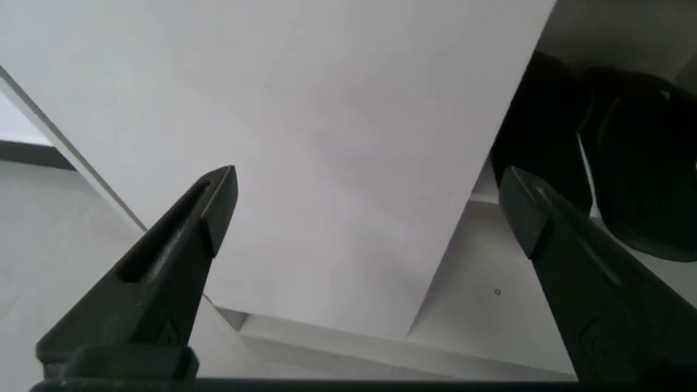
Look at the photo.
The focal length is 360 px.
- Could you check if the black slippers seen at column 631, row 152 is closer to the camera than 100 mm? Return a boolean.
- False
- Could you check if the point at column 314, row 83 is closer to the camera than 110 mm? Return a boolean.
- False
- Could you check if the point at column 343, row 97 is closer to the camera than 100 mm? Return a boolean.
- False
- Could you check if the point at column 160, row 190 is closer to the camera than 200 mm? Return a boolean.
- False
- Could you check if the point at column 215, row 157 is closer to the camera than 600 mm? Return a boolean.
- True
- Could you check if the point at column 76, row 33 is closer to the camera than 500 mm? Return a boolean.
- True
